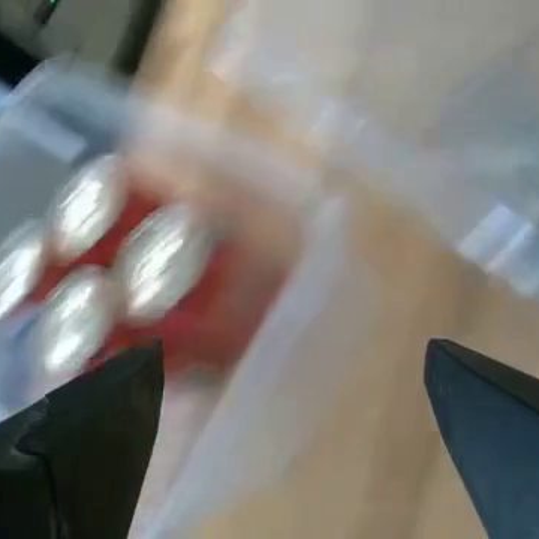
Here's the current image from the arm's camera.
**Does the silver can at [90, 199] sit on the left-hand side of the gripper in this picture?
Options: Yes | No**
Yes

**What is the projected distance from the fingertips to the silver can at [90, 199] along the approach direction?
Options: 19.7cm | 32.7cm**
19.7cm

